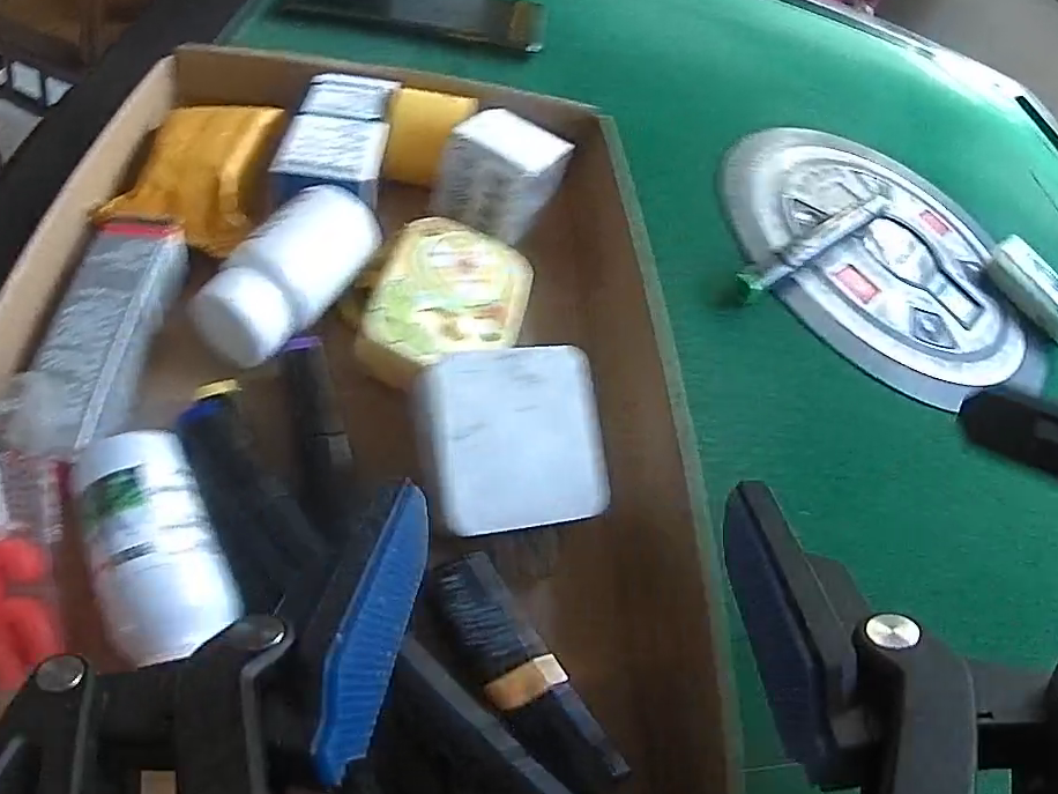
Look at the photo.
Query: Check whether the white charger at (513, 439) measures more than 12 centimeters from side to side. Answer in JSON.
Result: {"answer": false}
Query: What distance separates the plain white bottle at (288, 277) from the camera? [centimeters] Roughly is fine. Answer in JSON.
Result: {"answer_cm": 20}
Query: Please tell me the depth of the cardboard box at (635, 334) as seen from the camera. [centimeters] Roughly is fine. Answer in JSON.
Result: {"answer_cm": 24}
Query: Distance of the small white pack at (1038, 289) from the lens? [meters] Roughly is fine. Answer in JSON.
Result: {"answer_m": 0.37}
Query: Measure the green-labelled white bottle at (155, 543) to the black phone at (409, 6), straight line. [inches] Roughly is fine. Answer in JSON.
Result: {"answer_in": 14}
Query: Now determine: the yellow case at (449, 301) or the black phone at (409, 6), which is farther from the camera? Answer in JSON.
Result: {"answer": "black phone"}
